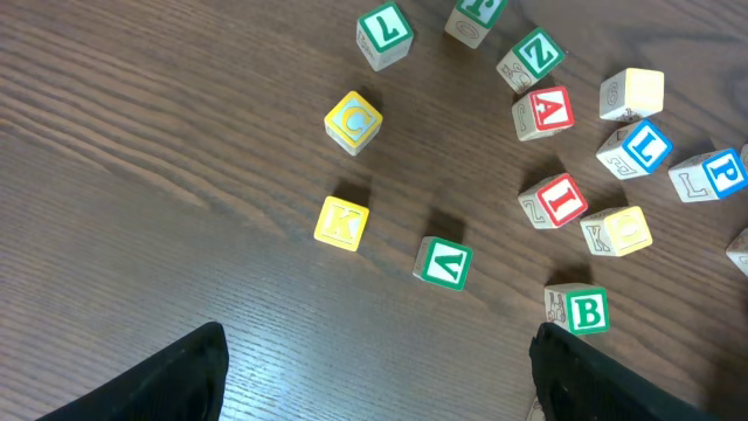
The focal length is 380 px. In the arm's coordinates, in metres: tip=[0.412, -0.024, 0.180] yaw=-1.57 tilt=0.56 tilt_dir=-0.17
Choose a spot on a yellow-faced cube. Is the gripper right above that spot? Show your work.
Yellow-faced cube: at (344, 216)
Where the gripper would land: (348, 279)
Error right in the image ≈ -0.005 m
Error up in the image ≈ 0.044 m
Image right, in the arm's axes = (cos(yaw), sin(yaw)) = (cos(-1.57), sin(-1.57)) = (0.001, -1.000)
Image up, in the arm's axes = (-sin(yaw), cos(yaw)) = (1.000, 0.001)
Move = error right * image right + error up * image up = -0.005 * (0.001, -1.000) + 0.044 * (1.000, 0.001) = (0.044, 0.005) m
Goal = tip + move = (0.412, -0.024) + (0.044, 0.005) = (0.456, -0.019) m
Distance to move = sqrt(0.044^2 + 0.005^2) = 0.044 m
Lined up (within 0.02 m)? 0.044 >= 0.02, so no
